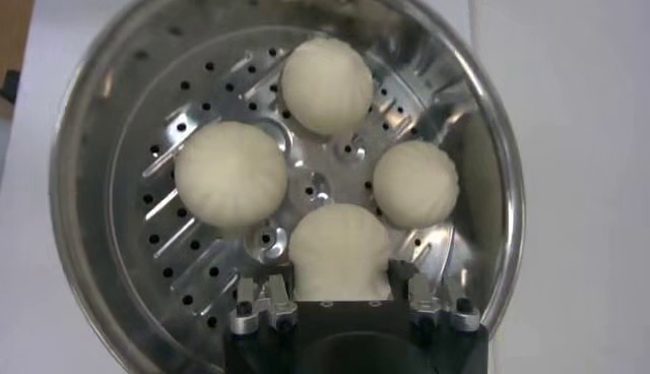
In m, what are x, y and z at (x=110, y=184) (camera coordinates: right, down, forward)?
(-0.139, -0.006, 0.212)

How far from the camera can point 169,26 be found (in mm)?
212

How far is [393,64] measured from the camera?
29.8cm

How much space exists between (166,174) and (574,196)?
0.439 meters

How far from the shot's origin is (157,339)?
19.7cm

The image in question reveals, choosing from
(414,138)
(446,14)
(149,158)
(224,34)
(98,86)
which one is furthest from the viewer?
(446,14)

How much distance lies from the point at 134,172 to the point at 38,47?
0.266 m

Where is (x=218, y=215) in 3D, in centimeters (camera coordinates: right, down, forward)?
(-6.8, 1.4, 21.0)

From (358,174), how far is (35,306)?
0.337 m

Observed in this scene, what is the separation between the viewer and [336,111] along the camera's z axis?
244mm

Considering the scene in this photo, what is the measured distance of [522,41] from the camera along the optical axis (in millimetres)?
483

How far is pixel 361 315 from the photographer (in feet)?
0.511

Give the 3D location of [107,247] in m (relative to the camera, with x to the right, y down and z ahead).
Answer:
(-0.128, 0.031, 0.193)

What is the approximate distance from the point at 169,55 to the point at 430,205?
21.6 cm

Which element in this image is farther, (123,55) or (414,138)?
(414,138)

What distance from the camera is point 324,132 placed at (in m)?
0.261

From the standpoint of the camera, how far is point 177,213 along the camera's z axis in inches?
9.36

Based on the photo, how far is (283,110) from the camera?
0.275m

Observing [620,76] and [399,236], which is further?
[620,76]

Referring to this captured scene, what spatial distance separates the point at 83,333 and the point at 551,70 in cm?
62.8

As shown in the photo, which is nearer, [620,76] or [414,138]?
[414,138]

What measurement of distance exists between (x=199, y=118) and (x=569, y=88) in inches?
17.23

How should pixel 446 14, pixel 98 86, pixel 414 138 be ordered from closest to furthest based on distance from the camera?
pixel 98 86, pixel 414 138, pixel 446 14
